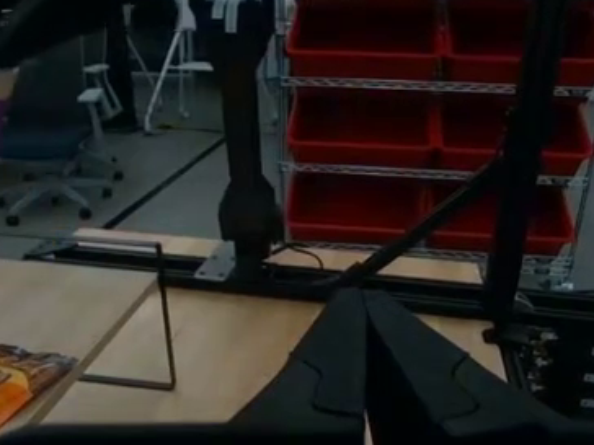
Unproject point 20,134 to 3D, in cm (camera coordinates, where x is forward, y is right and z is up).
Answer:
(308.7, -158.8, 50.7)

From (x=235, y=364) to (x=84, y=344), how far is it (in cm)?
25.4

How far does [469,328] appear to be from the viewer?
0.71 m

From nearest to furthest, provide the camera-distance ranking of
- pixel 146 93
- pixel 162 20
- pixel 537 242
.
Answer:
pixel 162 20 < pixel 537 242 < pixel 146 93

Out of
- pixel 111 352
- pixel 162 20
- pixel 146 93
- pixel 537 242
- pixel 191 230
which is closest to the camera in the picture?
pixel 162 20

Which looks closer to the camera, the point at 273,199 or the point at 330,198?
the point at 273,199

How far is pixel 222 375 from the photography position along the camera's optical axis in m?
0.64

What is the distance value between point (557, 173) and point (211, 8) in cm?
164.3

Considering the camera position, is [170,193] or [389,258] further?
[170,193]

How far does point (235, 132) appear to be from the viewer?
26.18 inches

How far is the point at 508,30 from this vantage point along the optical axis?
1.91 meters

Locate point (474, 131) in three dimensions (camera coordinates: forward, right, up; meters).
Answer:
(1.962, 0.666, 0.343)

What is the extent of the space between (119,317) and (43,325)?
0.06m

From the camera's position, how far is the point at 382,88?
6.198 feet

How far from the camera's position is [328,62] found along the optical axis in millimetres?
1893

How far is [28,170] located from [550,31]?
391.6 cm

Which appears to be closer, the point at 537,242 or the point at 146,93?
the point at 537,242

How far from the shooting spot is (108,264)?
32.30 inches

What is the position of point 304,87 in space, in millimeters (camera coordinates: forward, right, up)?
(1955, 29, 500)

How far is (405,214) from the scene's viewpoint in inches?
77.62

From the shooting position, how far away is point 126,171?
3.89 metres

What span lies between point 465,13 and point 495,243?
5.012 ft

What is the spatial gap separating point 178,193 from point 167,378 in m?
2.97
